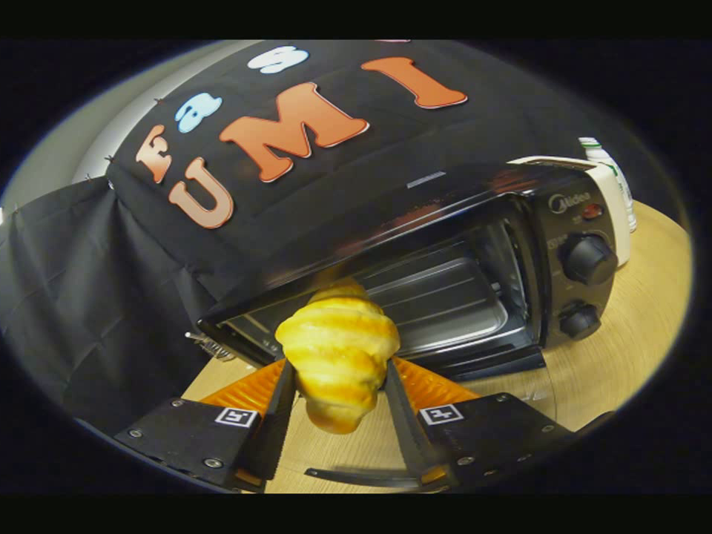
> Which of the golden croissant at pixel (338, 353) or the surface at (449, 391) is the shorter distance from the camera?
Out of the golden croissant at pixel (338, 353) and the surface at (449, 391), closest to the camera is the surface at (449, 391).
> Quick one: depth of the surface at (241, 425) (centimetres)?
The distance from the camera to the surface at (241, 425) is 6 centimeters.
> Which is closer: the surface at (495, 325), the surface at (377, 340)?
The surface at (495, 325) and the surface at (377, 340) differ in depth, and the closer of them is the surface at (377, 340).
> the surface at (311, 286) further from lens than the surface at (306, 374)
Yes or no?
Yes
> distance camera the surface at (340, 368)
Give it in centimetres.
Measured from the camera, the surface at (340, 368) is 12 centimeters away.
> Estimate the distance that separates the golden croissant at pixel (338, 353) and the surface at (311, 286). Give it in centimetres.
Between the golden croissant at pixel (338, 353) and the surface at (311, 286), the distance is 5 centimeters.
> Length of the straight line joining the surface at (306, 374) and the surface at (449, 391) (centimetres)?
As the crow flies, the surface at (306, 374) to the surface at (449, 391) is 8 centimeters.
